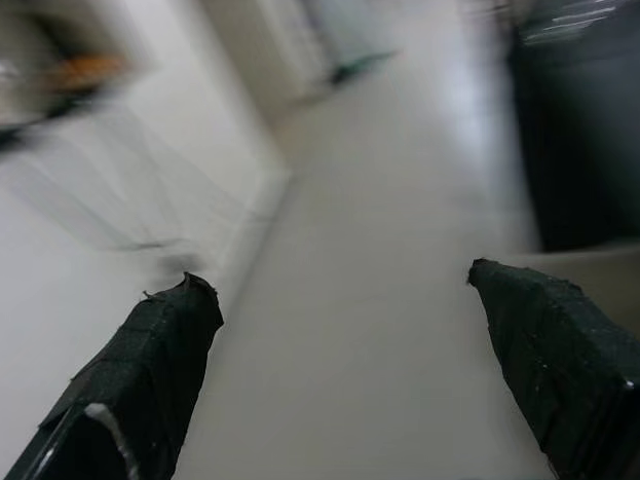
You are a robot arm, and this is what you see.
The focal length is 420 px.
Find the distance between point (147, 373) and the camera. I need it in cm.

6.8cm

Find the distance between point (569, 435) and the camera. I need it in cm.

6.9cm

Find the distance between point (182, 378) and the camera. I need it in cm.

8.1cm

Find the distance between point (160, 345) and the camera. I need it in cm.

7.3cm

